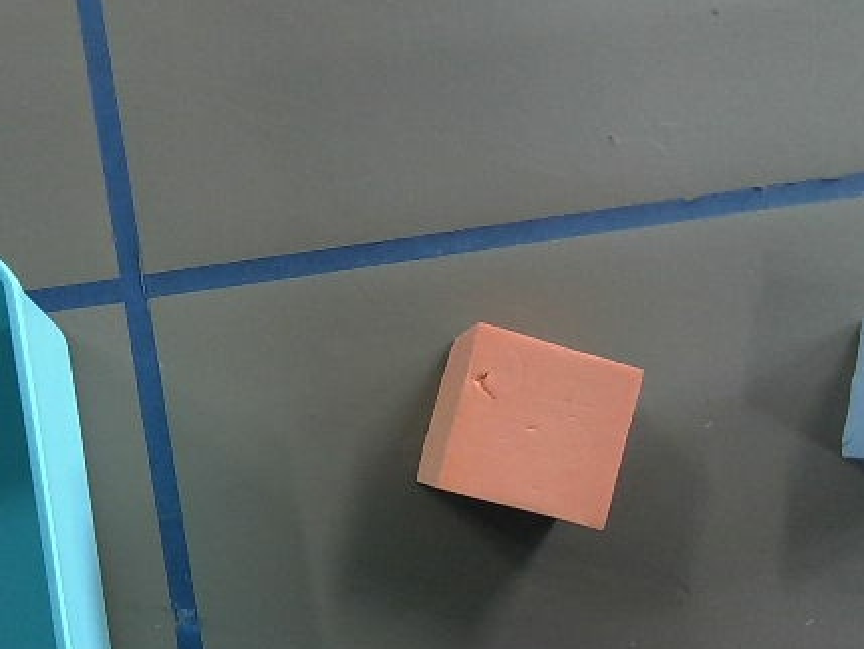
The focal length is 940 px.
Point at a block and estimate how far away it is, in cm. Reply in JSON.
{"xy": [530, 420], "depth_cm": 33.3}
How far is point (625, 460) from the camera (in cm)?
39.5
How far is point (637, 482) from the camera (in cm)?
39.5
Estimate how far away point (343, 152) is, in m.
0.387
